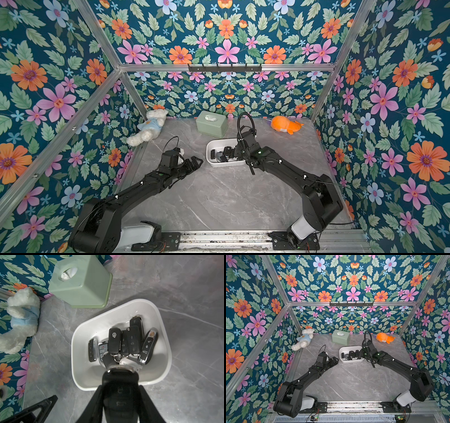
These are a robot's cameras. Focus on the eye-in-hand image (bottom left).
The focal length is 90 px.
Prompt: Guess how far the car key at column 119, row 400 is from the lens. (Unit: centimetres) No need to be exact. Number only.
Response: 8

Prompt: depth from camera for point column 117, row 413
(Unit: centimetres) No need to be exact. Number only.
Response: 8

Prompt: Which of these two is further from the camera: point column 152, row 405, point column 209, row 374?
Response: point column 209, row 374

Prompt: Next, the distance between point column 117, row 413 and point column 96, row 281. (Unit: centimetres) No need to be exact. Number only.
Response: 30

